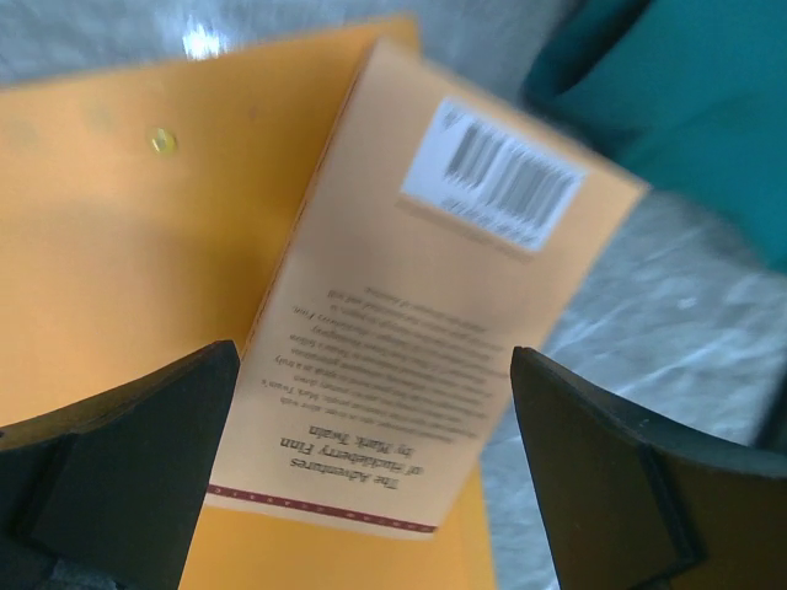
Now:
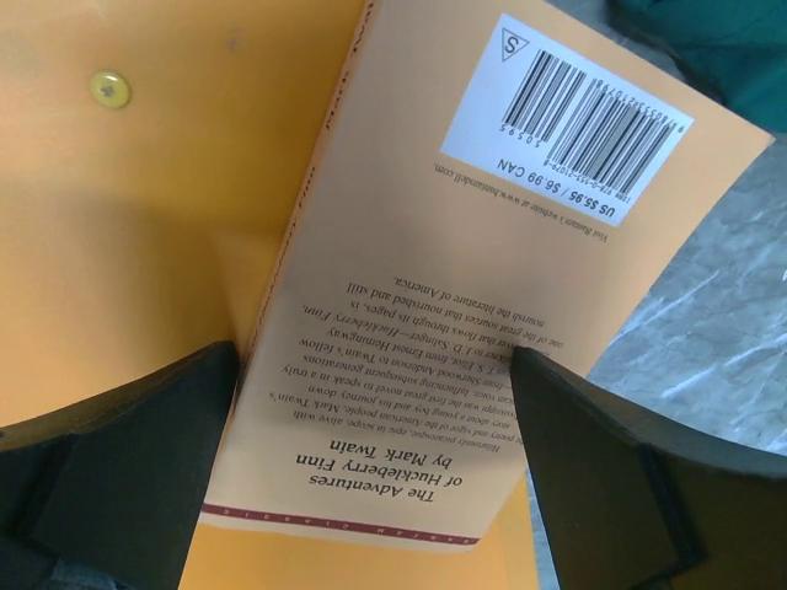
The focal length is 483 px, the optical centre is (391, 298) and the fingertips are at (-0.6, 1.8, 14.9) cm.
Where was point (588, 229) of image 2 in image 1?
[514, 253]
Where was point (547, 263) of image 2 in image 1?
[484, 280]
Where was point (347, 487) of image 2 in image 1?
[322, 471]
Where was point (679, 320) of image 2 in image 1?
[602, 340]
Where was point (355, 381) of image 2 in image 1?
[332, 373]
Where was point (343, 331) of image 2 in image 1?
[324, 329]
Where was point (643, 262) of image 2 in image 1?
[559, 282]
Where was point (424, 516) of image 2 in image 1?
[389, 503]
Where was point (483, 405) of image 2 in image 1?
[438, 400]
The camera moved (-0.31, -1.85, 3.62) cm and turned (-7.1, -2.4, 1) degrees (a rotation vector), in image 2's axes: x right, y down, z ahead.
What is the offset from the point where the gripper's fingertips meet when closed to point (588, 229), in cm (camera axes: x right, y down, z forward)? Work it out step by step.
In image 1: (514, 253)
Lens distortion: small
With the camera's turn undone = (514, 253) rotated by (7.1, 2.4, -1) degrees = (537, 188)
Parallax in x = 537 - 588 = -51 px
Pixels from centre = 537 - 391 = 146 px
Depth = (focal length × move right - pixels from centre × move ahead) / parallax = (483 × (-0.31) - 146 × 3.62) / (-51) = (-149.73 - 528.52) / (-51) = -678.25 / (-51) = 13.3 cm
Right of the camera = (x - centre x) × depth / focal length = (588 - 391) × 13.3 / 483 = 5.4 cm
Down from the camera = (y - centre y) × depth / focal length = (229 - 298) × 13.3 / 483 = -1.9 cm
From the fingertips = (right, down, depth) - fingertips = (5.4, -1.9, 13.3) - (-0.6, 1.8, 14.9) = (6.0, -3.7, -1.6) cm
Between the fingers? no
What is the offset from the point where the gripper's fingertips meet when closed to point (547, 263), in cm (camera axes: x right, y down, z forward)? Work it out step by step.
In image 1: (484, 280)
Lens distortion: small
With the camera's turn undone = (484, 280) rotated by (7.1, 2.4, -1) degrees = (506, 217)
Parallax in y = 217 - 263 = -46 px
Pixels from centre = 217 - 298 = -81 px
Depth = (focal length × move down - pixels from centre × move ahead) / parallax = (483 × (-1.85) - (-81) × 3.62) / (-46) = (-893.55 - (-293.22)) / (-46) = -600.33 / (-46) = 13.1 cm
Right of the camera = (x - centre x) × depth / focal length = (547 - 391) × 13.1 / 483 = 4.2 cm
Down from the camera = (y - centre y) × depth / focal length = (263 - 298) × 13.1 / 483 = -0.9 cm
From the fingertips = (right, down, depth) - fingertips = (4.2, -0.9, 13.1) - (-0.6, 1.8, 14.9) = (4.8, -2.7, -1.8) cm
Between the fingers? no
